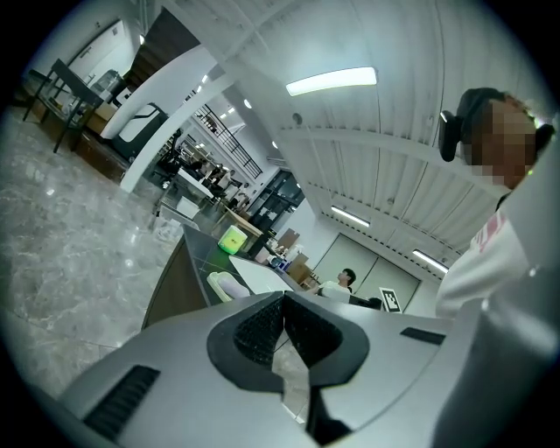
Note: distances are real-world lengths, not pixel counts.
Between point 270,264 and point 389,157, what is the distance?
7.186ft

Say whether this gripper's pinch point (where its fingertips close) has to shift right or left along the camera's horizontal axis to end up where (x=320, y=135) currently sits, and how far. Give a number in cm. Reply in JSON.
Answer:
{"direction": "right", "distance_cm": 65.4}

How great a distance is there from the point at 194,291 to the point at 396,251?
5.090 metres

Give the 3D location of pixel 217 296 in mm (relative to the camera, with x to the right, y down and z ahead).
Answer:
(-146, 160, 265)

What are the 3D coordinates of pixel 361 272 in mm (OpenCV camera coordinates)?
(2744, 1579, 3964)

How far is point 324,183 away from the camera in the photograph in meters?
3.375

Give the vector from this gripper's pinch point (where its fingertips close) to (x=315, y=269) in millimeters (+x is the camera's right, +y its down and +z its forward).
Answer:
(1219, 1485, 4429)

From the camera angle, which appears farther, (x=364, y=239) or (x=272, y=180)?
(x=272, y=180)

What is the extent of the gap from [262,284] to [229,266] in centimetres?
15.8

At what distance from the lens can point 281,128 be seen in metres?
2.542

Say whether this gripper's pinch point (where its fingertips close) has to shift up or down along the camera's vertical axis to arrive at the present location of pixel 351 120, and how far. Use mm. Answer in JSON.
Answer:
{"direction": "up", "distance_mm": 1562}

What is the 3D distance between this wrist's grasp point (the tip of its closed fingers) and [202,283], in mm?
264

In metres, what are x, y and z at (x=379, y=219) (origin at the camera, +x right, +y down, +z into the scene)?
(2.393, -0.176, 2.794)

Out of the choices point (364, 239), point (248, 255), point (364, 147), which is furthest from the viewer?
point (364, 239)

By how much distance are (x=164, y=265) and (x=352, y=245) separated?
505.7 centimetres

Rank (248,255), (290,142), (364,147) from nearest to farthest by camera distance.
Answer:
1. (248,255)
2. (364,147)
3. (290,142)

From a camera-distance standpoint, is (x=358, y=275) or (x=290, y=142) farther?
(x=358, y=275)

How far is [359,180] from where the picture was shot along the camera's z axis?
2398 mm

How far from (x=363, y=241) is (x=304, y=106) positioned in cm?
428.8

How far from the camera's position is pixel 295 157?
3131 mm

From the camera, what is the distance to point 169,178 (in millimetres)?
2186

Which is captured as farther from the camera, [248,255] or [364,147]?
[364,147]

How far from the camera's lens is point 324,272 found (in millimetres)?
4395

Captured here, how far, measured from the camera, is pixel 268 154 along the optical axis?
4868mm

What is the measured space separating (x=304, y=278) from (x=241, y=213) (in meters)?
3.308

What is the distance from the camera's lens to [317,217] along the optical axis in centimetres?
508.0

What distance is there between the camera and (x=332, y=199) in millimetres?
3720
